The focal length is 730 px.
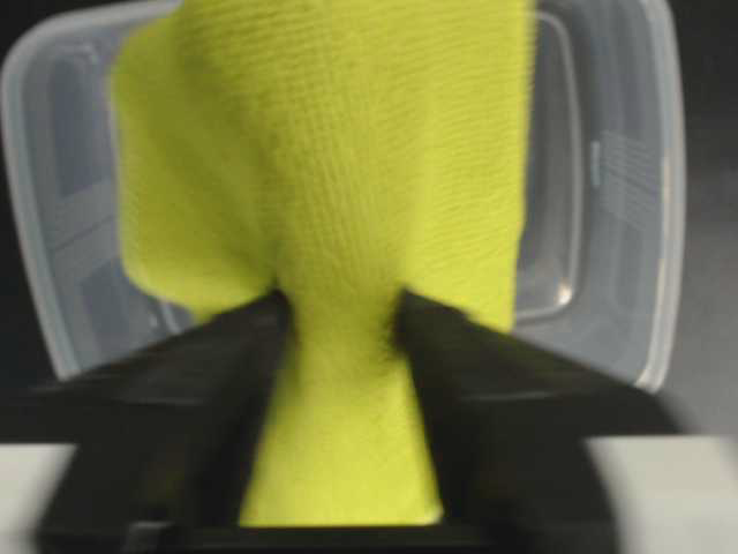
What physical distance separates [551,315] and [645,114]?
0.277 feet

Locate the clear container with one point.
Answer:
[611, 208]

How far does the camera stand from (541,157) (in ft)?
0.926

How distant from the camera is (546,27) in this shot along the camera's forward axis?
26.9cm

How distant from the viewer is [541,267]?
0.293m

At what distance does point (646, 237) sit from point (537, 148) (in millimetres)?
52

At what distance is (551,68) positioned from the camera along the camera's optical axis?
0.895ft

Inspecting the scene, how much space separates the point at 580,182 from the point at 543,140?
2.1cm

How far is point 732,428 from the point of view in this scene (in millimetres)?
300

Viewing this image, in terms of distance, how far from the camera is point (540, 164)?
0.283 m

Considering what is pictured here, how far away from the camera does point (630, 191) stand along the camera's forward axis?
10.73 inches

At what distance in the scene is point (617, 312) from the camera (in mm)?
285

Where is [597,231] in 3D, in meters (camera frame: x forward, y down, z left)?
(0.282, -0.016, -0.093)

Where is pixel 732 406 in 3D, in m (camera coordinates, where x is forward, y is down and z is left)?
(0.299, 0.055, -0.154)

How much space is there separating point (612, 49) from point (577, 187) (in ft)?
0.169
